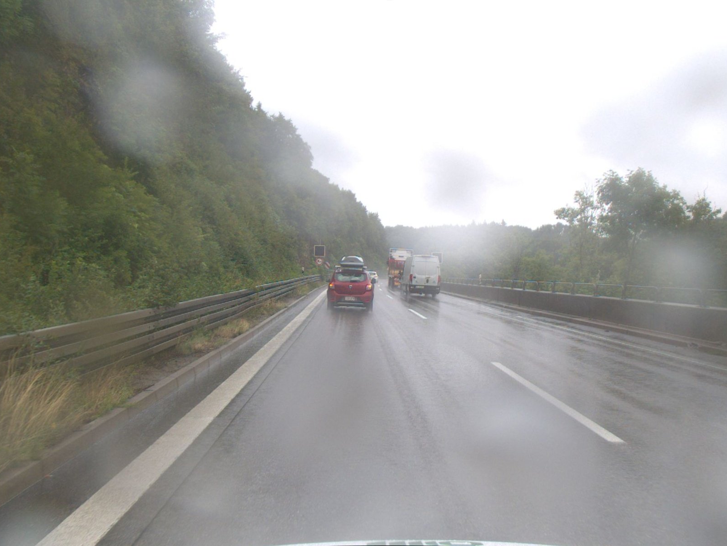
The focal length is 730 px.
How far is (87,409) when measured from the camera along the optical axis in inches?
262

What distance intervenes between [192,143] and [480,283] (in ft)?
63.1

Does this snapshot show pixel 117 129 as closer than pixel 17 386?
No

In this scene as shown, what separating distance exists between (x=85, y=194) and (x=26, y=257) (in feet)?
12.6

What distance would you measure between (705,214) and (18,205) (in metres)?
42.2

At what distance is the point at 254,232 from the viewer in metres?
40.7

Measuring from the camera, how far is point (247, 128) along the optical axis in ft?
209

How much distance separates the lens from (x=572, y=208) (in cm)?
6307

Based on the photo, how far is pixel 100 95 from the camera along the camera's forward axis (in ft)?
77.6

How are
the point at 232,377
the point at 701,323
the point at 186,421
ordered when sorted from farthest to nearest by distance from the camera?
the point at 701,323 > the point at 232,377 > the point at 186,421

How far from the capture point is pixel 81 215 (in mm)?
15945

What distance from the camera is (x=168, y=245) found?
19.7 meters

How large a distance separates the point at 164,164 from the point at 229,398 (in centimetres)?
1767

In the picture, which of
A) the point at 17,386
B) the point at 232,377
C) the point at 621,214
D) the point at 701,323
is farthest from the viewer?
the point at 621,214

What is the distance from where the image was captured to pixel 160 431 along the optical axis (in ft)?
22.1

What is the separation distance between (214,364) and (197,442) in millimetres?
5011

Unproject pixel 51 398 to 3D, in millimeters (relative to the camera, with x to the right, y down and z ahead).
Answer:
(-2643, 1010, 6314)

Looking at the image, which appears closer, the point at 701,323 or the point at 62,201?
the point at 62,201

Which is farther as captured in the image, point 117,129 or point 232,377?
point 117,129

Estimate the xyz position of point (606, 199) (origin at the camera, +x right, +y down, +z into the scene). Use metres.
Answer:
(11.55, -3.35, 34.46)

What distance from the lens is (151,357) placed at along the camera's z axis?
36.0 feet

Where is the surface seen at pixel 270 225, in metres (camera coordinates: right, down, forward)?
(-5.40, -2.60, 42.78)

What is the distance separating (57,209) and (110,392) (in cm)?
718
